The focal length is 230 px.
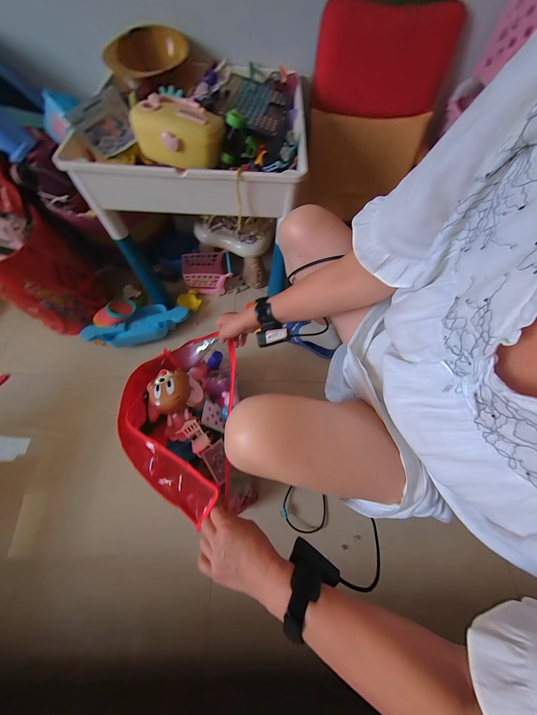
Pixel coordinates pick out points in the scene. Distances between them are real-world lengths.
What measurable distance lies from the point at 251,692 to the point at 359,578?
0.320 meters

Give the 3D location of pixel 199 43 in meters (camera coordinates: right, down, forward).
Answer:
(-0.184, -0.834, 0.607)

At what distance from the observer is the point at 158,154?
1.670ft

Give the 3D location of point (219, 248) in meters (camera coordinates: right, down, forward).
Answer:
(-0.182, -0.406, 0.852)

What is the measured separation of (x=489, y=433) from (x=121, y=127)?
0.865 metres

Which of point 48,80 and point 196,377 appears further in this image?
point 48,80

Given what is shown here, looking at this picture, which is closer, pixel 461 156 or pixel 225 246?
pixel 461 156

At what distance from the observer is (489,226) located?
0.168m

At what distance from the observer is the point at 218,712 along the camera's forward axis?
0.349m

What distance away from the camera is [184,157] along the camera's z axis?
1.676ft

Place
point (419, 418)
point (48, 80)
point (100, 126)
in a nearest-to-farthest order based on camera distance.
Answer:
1. point (419, 418)
2. point (100, 126)
3. point (48, 80)

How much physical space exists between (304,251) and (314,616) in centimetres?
51.4

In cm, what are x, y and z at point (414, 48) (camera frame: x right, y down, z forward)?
(39.6, -83.9, 62.0)

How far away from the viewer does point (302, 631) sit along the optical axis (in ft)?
0.869

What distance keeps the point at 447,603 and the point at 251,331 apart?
2.678 feet

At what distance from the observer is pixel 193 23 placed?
537 mm

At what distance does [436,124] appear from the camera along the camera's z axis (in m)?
0.718

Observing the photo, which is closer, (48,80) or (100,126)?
(100,126)

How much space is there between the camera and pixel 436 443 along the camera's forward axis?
0.214 meters

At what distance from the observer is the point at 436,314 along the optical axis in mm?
219

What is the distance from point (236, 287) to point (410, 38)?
816 mm

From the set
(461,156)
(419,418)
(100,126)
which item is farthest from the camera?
(100,126)

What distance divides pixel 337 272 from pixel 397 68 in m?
0.790
